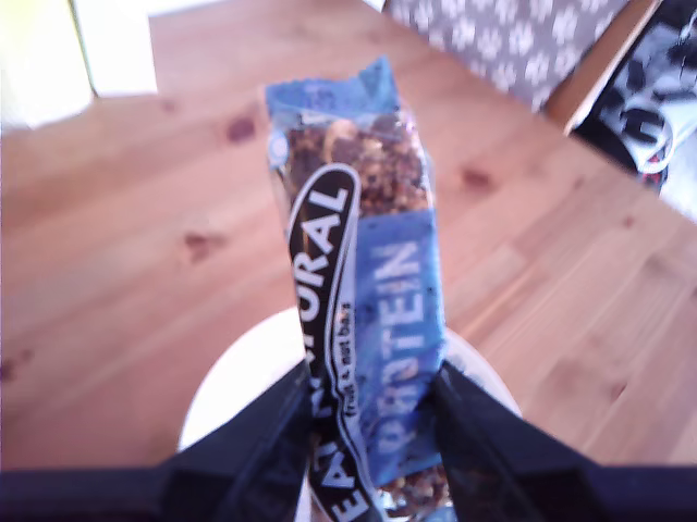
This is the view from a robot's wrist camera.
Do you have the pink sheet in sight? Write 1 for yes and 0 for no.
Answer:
0
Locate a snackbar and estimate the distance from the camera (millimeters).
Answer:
x=364, y=294, 116 mm
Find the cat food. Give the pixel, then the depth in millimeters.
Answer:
no cat food in this image
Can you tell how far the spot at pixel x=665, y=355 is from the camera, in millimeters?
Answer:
383
